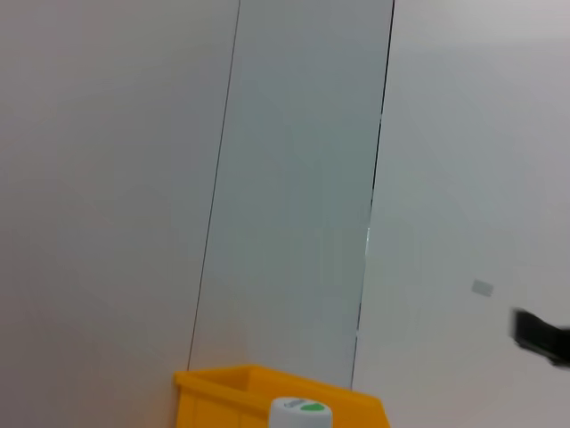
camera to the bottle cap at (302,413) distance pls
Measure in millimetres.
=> 264 millimetres, roughly.
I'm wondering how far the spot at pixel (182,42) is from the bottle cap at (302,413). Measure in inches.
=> They're about 17 inches apart.
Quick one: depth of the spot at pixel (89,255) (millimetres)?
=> The spot at pixel (89,255) sits about 482 millimetres away.
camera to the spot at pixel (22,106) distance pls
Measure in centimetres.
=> Somewhere near 42 centimetres.
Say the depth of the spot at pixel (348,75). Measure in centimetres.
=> Estimated at 89 centimetres.
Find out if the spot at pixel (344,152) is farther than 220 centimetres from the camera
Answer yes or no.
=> No.
